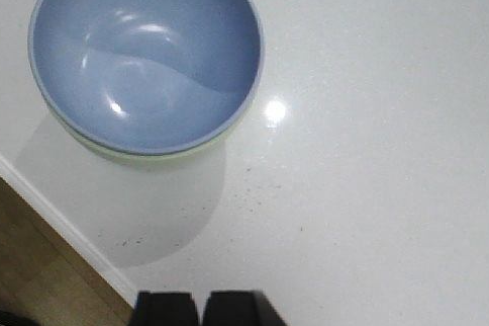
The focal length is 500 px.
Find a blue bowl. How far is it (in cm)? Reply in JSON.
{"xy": [144, 50], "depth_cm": 34.9}
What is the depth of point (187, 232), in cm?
32.6
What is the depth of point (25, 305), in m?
1.023
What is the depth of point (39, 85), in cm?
27.7
